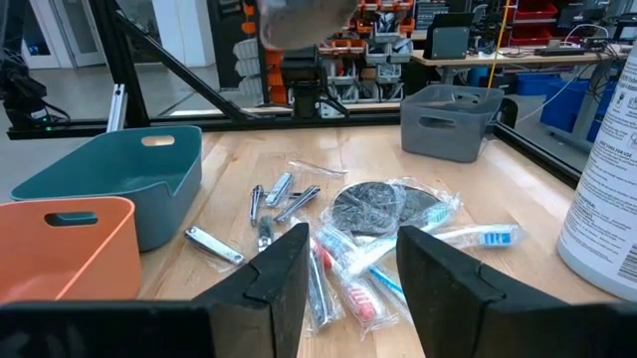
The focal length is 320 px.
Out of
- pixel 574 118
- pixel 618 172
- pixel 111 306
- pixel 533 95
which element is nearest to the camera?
pixel 111 306

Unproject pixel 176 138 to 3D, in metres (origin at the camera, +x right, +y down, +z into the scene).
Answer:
(-0.209, -0.062, 0.470)

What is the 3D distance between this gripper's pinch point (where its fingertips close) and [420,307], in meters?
0.033

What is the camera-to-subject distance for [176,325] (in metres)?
0.035

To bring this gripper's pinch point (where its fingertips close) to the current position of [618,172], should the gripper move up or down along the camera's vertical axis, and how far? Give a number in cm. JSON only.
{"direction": "up", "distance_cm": 2.5}

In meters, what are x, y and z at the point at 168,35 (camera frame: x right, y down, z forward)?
(-2.153, -2.075, 4.559)

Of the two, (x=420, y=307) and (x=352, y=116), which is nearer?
(x=420, y=307)

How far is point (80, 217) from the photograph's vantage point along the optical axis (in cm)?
29.4

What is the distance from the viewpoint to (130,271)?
0.268 metres

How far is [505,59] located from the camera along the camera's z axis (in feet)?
6.759

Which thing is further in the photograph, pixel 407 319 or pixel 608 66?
pixel 608 66

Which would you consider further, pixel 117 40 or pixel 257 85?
pixel 257 85

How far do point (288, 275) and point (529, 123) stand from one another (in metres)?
3.756

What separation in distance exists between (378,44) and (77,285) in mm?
2213

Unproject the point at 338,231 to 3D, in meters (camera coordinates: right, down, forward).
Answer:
(0.020, 0.053, 0.342)

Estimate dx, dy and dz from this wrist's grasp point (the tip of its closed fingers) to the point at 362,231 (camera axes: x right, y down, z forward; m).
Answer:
(0.036, 0.036, 0.240)

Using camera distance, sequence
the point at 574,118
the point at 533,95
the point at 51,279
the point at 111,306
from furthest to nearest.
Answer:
the point at 533,95 > the point at 574,118 > the point at 51,279 > the point at 111,306

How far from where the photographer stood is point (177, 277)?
0.305 meters

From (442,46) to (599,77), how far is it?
1347 mm

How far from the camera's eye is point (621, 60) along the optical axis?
6.980 ft

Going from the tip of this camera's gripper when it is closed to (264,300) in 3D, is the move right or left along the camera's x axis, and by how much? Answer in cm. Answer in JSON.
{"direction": "left", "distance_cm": 2.1}

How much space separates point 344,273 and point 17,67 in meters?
0.763

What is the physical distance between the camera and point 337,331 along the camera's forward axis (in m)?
0.247

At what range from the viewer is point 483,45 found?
92.91 inches

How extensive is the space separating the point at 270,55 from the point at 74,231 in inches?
94.30

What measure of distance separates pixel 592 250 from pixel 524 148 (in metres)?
0.307

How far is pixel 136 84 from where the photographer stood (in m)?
0.647
